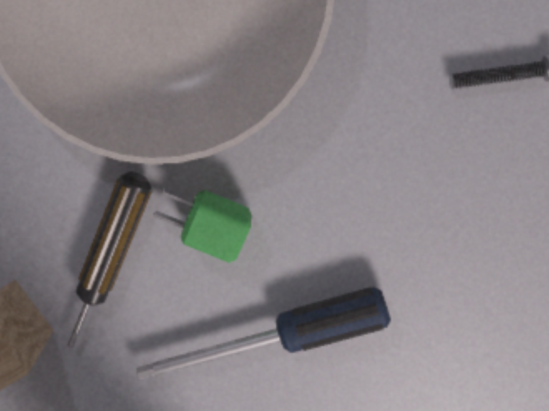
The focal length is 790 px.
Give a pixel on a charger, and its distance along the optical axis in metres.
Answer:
(212, 223), 0.386 metres

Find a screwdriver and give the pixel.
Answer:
(112,243)

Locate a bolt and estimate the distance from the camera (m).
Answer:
(509, 74), 0.386 m

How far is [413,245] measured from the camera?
42.0 centimetres

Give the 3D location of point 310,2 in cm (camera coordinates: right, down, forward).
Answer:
(1.6, -9.1, 36.0)

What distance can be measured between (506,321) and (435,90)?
12.9 cm

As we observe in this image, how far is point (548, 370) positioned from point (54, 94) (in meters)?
0.295

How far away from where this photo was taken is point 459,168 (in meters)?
0.408

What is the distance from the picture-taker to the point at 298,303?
1.407 feet

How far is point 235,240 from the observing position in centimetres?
38.9

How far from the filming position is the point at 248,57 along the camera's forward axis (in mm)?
381

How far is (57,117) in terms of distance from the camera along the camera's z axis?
36.7cm

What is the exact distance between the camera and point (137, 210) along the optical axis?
39.6 centimetres

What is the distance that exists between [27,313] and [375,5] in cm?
23.9

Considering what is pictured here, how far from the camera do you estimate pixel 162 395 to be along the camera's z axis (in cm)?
44.5

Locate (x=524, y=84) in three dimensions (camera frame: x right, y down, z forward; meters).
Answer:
(0.119, -0.058, 0.397)
